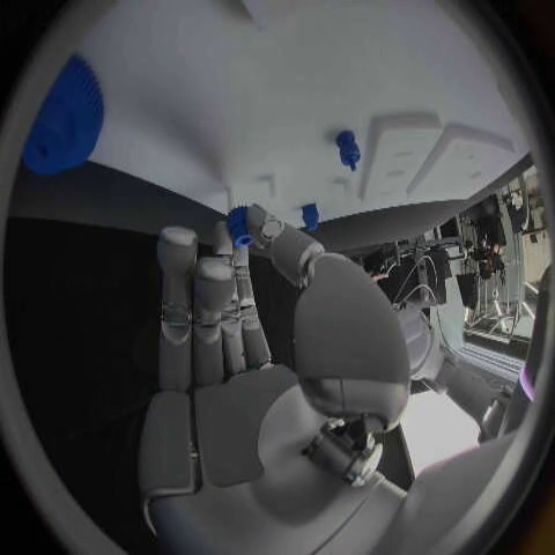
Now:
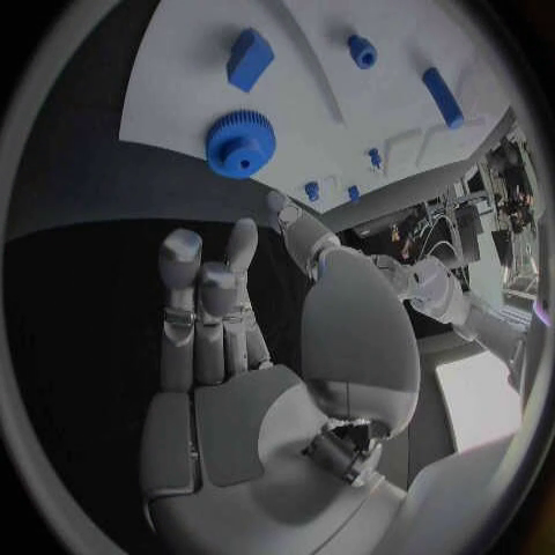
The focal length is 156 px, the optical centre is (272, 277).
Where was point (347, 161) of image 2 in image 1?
[293, 149]
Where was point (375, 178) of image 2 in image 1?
[345, 198]
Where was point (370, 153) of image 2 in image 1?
[340, 139]
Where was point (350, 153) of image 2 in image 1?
[298, 129]
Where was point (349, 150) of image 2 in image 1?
[295, 121]
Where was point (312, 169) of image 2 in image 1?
[223, 156]
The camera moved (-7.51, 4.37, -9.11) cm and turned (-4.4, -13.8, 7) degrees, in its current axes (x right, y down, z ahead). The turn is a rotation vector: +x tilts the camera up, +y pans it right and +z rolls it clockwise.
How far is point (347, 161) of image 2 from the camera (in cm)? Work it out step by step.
Match in image 1: (293, 149)
Lens distortion: too large to triangulate
Depth ≈ 17.9 cm
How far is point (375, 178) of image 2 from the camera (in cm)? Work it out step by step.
Match in image 1: (345, 198)
Lens distortion: too large to triangulate
Depth ≈ 23.5 cm
